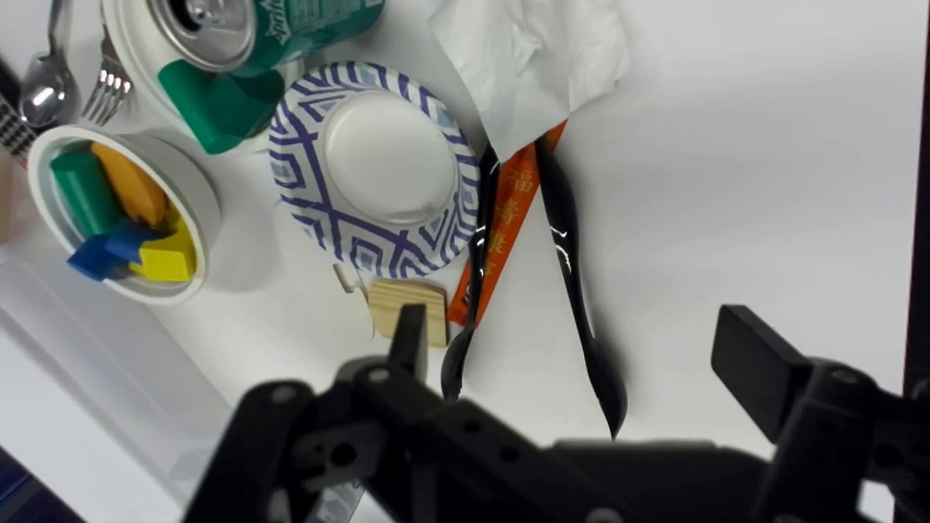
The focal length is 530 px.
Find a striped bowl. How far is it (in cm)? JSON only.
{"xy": [389, 160], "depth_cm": 37.5}
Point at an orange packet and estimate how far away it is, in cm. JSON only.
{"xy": [508, 211], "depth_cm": 36.7}
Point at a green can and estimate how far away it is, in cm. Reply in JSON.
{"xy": [312, 29], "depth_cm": 25.2}
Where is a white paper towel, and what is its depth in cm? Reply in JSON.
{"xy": [534, 65], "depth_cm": 31.6}
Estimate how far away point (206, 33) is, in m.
0.23
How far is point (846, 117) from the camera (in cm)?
28.6
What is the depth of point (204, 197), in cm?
42.0
